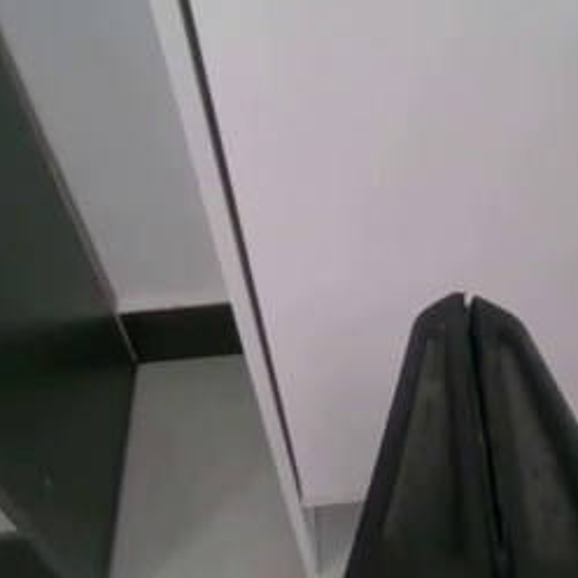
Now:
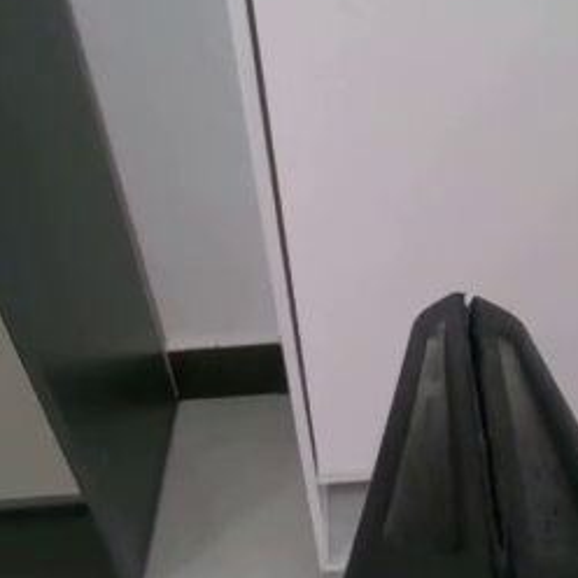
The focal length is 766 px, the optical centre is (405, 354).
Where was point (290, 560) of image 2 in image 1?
[273, 563]
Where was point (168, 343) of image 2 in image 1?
[120, 304]
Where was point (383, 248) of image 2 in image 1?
[384, 260]
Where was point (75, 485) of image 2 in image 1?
[11, 517]
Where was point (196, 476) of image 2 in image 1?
[163, 460]
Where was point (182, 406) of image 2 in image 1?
[143, 371]
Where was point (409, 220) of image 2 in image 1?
[419, 225]
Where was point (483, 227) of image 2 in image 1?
[519, 231]
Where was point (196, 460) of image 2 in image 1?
[162, 439]
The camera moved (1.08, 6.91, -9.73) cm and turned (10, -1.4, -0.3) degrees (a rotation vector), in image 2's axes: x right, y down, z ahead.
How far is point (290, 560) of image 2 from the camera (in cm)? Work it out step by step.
Match in image 1: (273, 563)
Lens distortion: small
Corrected for the turn = (273, 563) rotated by (-10, 1.4, 0.3) degrees = (283, 714)
Disparity in y = 714 - 560 = 154 px
Pixels from centre = 714 - 354 = 360 px
Depth = (focal length · move down - pixels from centre · move ahead) / disparity = (766 · 6.91 - 360 · (-9.73)) / 154 = (5293.06 - (-3502.8)) / 154 = 8795.86 / 154 = 57.1 cm
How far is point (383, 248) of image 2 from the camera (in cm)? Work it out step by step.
Match in image 1: (384, 260)
Lens distortion: small
Corrected for the turn = (384, 260) rotated by (-10, 1.4, 0.3) degrees = (403, 394)
Disparity in y = 394 - 248 = 146 px
Pixels from centre = 394 - 354 = 40 px
Depth = (focal length · move down - pixels from centre · move ahead) / disparity = (766 · 6.91 - 40 · (-9.73)) / 146 = (5293.06 - (-389.2)) / 146 = 5682.26 / 146 = 38.9 cm
